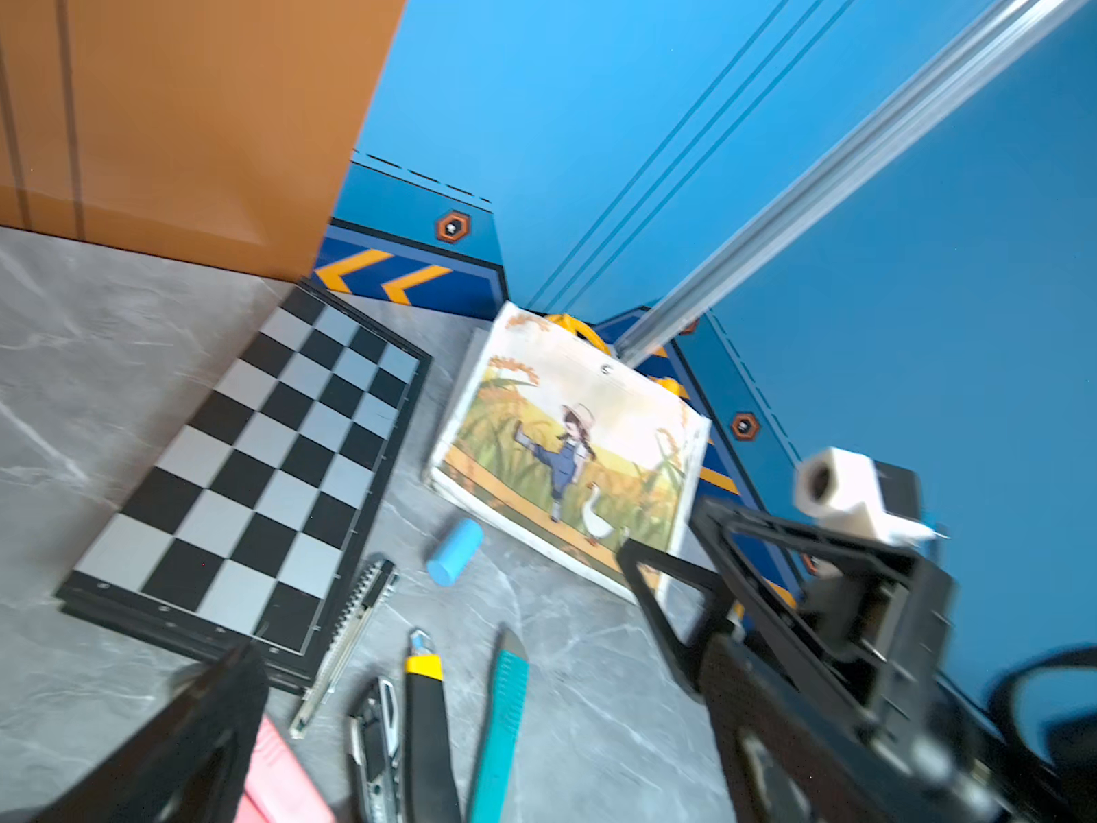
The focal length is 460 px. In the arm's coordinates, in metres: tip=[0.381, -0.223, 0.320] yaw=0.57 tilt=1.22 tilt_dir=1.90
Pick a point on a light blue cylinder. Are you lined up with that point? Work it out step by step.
Light blue cylinder: pixel (445, 567)
Going straight down, the gripper lands at: (232, 760)
Gap right in the image ≈ 0.130 m
Gap up in the image ≈ 0.135 m
Image right, in the arm's axes = (cos(yaw), sin(yaw)) = (cos(0.57), sin(0.57)) = (0.842, 0.540)
Image up, in the arm's axes = (-sin(yaw), cos(yaw)) = (-0.540, 0.842)
Move = gap right × image right + gap up × image up = 0.130 × (0.842, 0.540) + 0.135 × (-0.540, 0.842) = (0.037, 0.184) m
Target = tip + move = (0.381, -0.223) + (0.037, 0.184) = (0.418, -0.039) m
Distance to move = √(0.037² + 0.184²) = 0.188 m
Lined up (within 0.02 m)? 0.188 ≥ 0.02, so no
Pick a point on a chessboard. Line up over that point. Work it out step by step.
Chessboard: pixel (221, 561)
Going straight down, the gripper lands at: (232, 760)
Gap right in the image ≈ -0.045 m
Gap up in the image ≈ 0.098 m
Image right, in the arm's axes = (cos(yaw), sin(yaw)) = (cos(0.57), sin(0.57)) = (0.842, 0.540)
Image up, in the arm's axes = (-sin(yaw), cos(yaw)) = (-0.540, 0.842)
Move = gap right × image right + gap up × image up = -0.045 × (0.842, 0.540) + 0.098 × (-0.540, 0.842) = (-0.091, 0.058) m
Target = tip + move = (0.381, -0.223) + (-0.091, 0.058) = (0.290, -0.165) m
Distance to move = √((-0.091)² + 0.058²) = 0.108 m
Lined up already (within 0.02 m)? 0.108 ≥ 0.02, so no
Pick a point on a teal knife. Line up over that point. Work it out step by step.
Teal knife: pixel (513, 666)
Going straight down, the gripper lands at: (232, 760)
Gap right in the image ≈ 0.211 m
Gap up in the image ≈ 0.069 m
Image right, in the arm's axes = (cos(yaw), sin(yaw)) = (cos(0.57), sin(0.57)) = (0.842, 0.540)
Image up, in the arm's axes = (-sin(yaw), cos(yaw)) = (-0.540, 0.842)
Move = gap right × image right + gap up × image up = 0.211 × (0.842, 0.540) + 0.069 × (-0.540, 0.842) = (0.140, 0.172) m
Target = tip + move = (0.381, -0.223) + (0.140, 0.172) = (0.521, -0.051) m
Distance to move = √(0.140² + 0.172²) = 0.222 m
Lined up already (within 0.02 m)? 0.222 ≥ 0.02, so no
